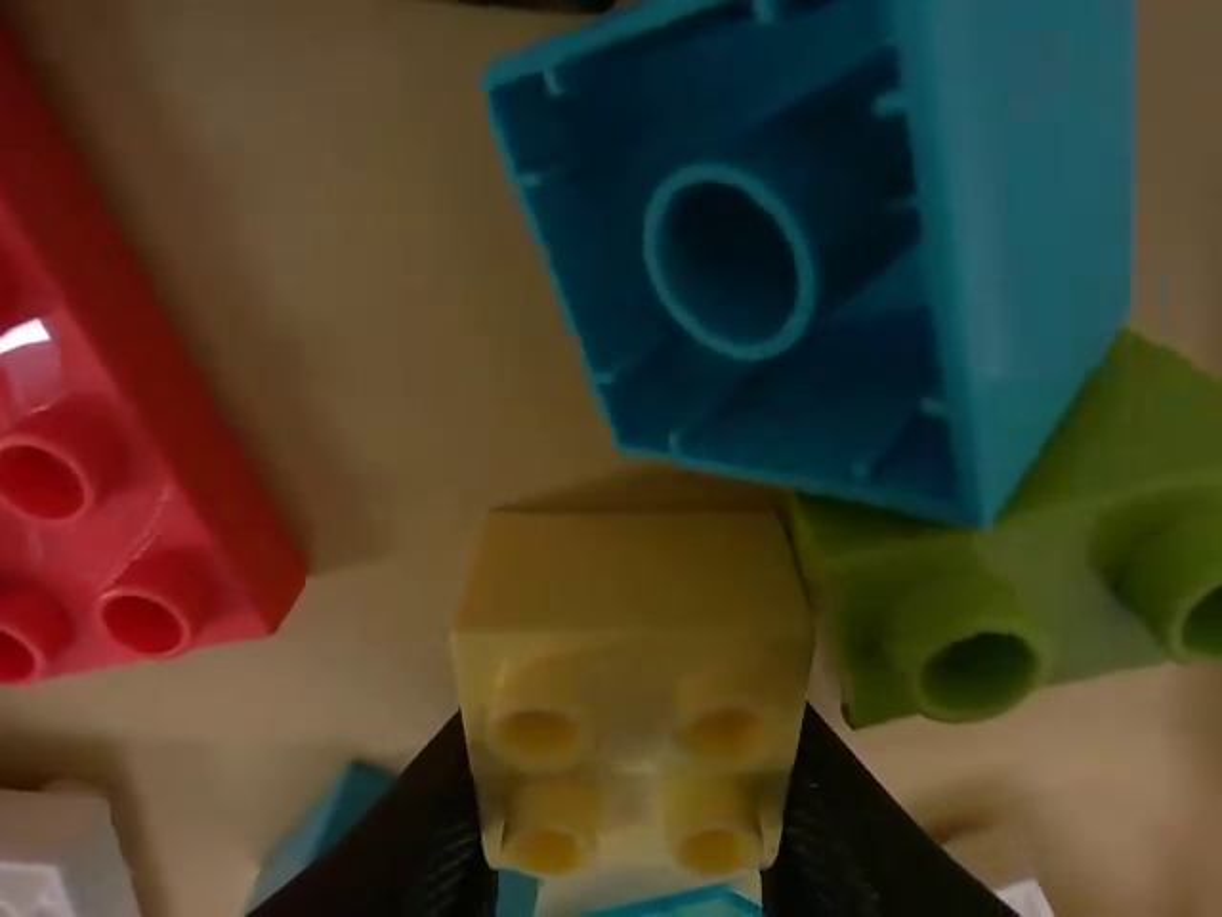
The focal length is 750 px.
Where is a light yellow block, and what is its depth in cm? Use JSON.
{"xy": [634, 648], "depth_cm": 6.4}
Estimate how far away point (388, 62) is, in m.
0.060
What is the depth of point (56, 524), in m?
0.064
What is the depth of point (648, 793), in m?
0.073
